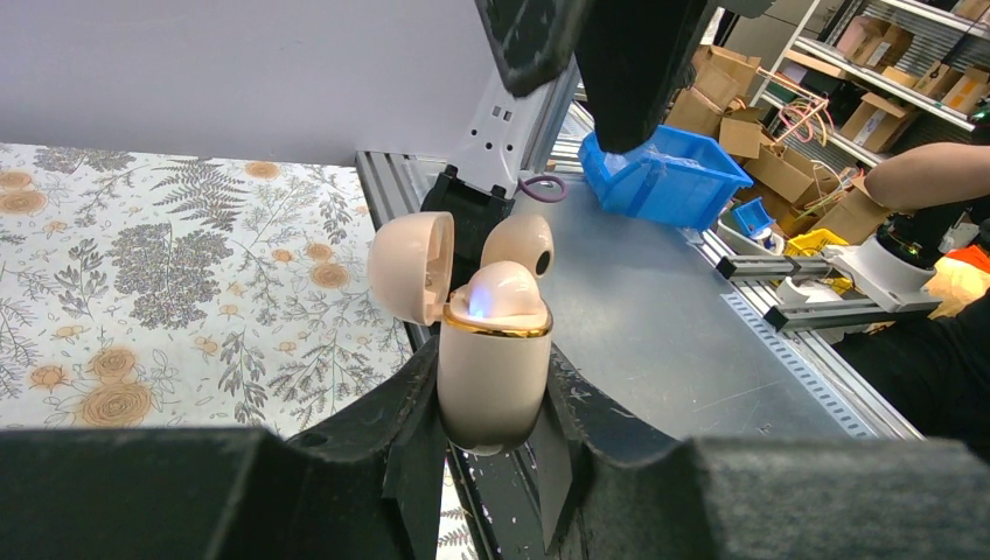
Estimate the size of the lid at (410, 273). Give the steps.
Real size ≈ 2.4 cm
Edges: (410, 215), (410, 321)
Apparent size = 321 - 215 = 106 px
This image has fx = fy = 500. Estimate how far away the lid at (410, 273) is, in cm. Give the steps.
Depth = focal length * real size / apparent size = 500 * 2.4 / 106 = 11.3 cm
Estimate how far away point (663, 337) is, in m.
0.62
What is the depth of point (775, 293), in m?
0.79
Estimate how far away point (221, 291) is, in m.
0.48
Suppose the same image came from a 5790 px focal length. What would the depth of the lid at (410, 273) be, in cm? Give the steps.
Depth = focal length * real size / apparent size = 5790 * 2.4 / 106 = 131.1 cm
